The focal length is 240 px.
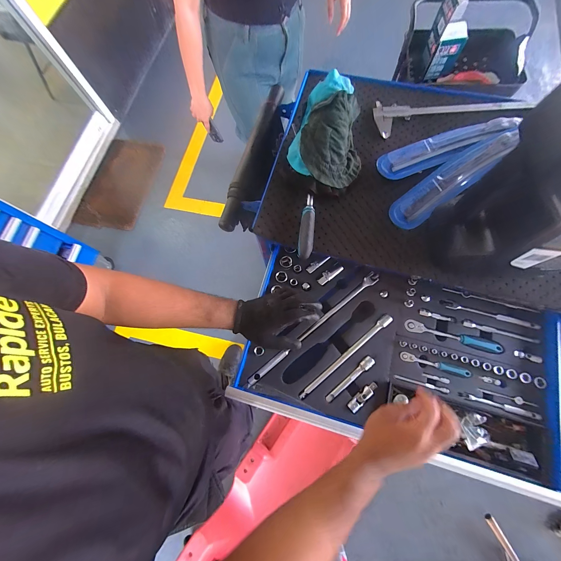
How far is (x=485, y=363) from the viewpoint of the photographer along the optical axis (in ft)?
1.566

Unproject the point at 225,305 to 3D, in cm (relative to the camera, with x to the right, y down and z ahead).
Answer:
(-10.5, 4.7, 46.2)

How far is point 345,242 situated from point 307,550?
45.4 centimetres

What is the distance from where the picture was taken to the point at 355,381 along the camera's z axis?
0.489 meters

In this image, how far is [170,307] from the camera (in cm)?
41.5

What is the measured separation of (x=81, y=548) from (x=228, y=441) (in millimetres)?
547

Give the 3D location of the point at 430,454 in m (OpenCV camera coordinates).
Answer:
(0.208, 0.241, 0.337)

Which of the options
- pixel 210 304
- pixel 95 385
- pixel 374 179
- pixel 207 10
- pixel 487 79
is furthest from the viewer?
pixel 487 79

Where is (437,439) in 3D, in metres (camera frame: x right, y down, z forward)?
(0.216, 0.219, 0.337)

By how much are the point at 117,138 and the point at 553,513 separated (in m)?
3.511

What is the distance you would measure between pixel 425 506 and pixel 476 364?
1067 millimetres

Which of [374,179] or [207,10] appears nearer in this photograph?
[374,179]

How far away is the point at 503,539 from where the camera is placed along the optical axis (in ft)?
3.463

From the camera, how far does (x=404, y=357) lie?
496 mm

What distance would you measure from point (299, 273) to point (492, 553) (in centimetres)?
157.2

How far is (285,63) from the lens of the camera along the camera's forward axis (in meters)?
0.947

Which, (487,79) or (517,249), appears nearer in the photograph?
(517,249)

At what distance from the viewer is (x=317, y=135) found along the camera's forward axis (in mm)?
467

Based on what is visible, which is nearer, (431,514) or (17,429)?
(17,429)

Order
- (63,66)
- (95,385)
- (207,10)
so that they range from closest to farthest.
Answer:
(95,385)
(207,10)
(63,66)

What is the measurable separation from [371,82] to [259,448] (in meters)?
1.440

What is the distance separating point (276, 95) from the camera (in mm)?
638

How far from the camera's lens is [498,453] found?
442mm
